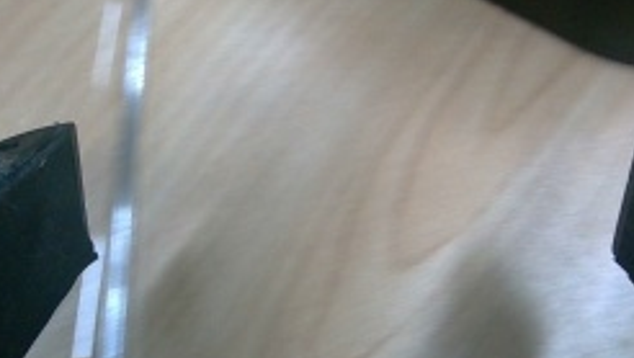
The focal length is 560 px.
- depth of pixel (x=127, y=137)
(Unit: mm)
- 126 mm
- I'd like the distance from the camera to pixel (x=99, y=148). (Unit: mm)
- 125 mm
- What's the distance from my viewpoint to pixel (x=235, y=220)? (Unit: mm)
- 120 mm
- How far back from the lens is pixel (x=292, y=37)? (Unit: mm)
- 137 mm
- the depth at pixel (x=601, y=243)? (Unit: mm)
- 121 mm
